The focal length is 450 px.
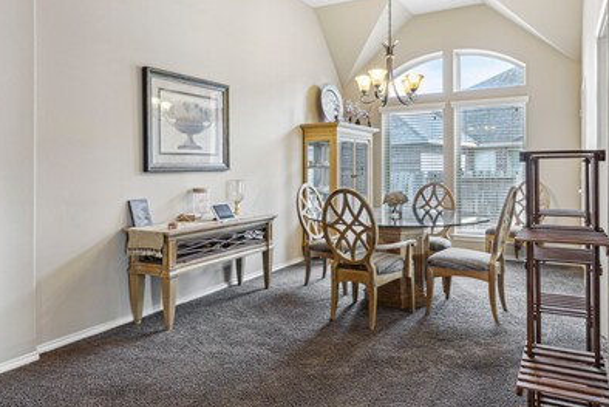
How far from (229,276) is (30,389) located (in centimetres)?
215

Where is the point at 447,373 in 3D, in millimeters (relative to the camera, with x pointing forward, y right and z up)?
(2597, 816, -954)

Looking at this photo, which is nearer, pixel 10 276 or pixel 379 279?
pixel 10 276

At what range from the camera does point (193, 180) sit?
4.14m

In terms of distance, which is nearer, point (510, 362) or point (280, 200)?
point (510, 362)

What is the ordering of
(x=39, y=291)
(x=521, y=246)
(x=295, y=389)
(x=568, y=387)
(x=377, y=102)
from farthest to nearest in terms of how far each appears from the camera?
(x=377, y=102)
(x=521, y=246)
(x=39, y=291)
(x=295, y=389)
(x=568, y=387)

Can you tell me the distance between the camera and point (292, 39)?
17.8ft

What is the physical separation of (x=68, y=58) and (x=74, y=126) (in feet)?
1.52

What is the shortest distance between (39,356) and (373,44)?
509cm

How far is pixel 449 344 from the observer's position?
3013 millimetres

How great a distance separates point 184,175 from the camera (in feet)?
13.3

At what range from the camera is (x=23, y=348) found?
9.48ft

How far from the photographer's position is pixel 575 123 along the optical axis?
16.7ft

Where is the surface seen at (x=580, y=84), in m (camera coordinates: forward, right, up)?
(4.96, 3.20, 1.38)

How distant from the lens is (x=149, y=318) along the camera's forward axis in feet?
12.2

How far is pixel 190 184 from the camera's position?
13.5ft

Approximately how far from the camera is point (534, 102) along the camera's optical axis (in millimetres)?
5305

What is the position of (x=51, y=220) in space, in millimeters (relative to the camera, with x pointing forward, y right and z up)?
(3086, -1661, -100)

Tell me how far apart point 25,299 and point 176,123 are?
68.6 inches

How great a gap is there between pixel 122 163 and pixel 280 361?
1901 millimetres

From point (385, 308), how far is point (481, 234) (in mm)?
2591

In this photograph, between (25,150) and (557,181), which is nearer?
(25,150)

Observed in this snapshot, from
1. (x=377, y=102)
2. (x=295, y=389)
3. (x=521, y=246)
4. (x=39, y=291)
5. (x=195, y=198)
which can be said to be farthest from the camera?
(x=377, y=102)
